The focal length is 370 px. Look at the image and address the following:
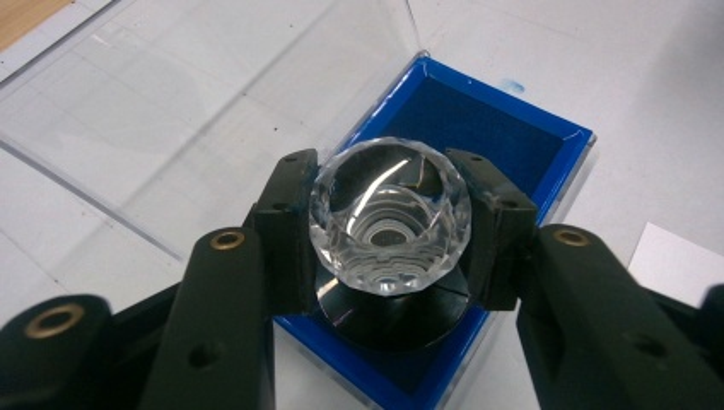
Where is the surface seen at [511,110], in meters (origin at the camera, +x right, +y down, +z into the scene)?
(0.064, -0.041, 0.159)

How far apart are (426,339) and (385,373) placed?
29 millimetres

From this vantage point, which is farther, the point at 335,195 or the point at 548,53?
the point at 548,53

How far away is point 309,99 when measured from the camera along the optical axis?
189 mm

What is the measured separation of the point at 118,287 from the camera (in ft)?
0.508

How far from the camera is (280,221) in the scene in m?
0.078

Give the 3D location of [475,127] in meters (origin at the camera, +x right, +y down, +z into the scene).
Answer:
(0.048, -0.033, 0.157)

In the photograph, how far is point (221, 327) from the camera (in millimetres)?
56

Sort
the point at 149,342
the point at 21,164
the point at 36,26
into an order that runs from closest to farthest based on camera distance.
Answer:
the point at 149,342 → the point at 21,164 → the point at 36,26

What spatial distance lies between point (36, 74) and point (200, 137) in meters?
0.119

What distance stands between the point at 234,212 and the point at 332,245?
0.302ft

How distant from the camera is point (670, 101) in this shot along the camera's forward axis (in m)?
0.172

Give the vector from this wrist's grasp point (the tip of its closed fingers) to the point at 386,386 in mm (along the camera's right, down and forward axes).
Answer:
(3, 62, 10)

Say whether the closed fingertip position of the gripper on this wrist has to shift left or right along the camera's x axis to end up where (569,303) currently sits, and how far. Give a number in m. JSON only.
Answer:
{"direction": "right", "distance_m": 0.030}

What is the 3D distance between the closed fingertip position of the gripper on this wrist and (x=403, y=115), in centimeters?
6.6

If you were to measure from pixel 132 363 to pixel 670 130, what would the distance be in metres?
0.215

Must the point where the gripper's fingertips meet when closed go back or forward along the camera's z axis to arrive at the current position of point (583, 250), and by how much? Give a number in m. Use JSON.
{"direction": "back", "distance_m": 0.035}

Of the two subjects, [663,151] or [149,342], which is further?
[663,151]

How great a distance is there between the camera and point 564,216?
0.501 ft

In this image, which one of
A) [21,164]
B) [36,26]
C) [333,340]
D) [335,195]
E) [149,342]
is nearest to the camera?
[149,342]

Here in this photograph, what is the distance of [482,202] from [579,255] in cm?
2.2

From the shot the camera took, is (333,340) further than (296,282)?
Yes

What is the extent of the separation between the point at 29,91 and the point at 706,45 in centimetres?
36.0

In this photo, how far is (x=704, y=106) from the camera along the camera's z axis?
0.556 ft

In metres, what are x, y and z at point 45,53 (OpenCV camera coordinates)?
(-0.189, -0.091, 0.220)

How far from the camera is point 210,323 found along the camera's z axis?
0.056 meters

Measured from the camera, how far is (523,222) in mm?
79
